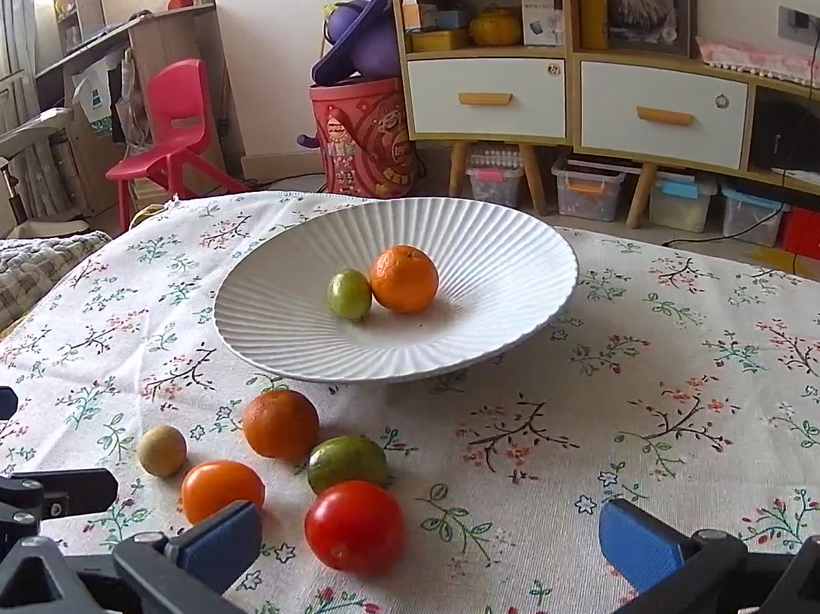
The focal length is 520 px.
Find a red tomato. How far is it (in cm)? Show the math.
Location: (354, 526)
Endpoints: (307, 512), (404, 542)
Size in the image = sqrt((404 - 307)**2 + (542 - 512)**2) = 102 px
Real size ~ 3.8 cm
Distance = focal length * real size / size in the image = 520 * 3.8 / 102 = 19.4 cm
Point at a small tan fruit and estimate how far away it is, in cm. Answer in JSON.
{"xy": [162, 451], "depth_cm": 23.5}
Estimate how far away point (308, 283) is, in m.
0.336
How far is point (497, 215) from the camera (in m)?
0.352
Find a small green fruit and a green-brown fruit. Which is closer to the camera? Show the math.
Small green fruit: pixel (348, 295), depth ~ 30.9 cm
Green-brown fruit: pixel (348, 465), depth ~ 21.1 cm
Comparison: 21.1 < 30.9
Closer: green-brown fruit
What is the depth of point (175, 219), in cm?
48.3
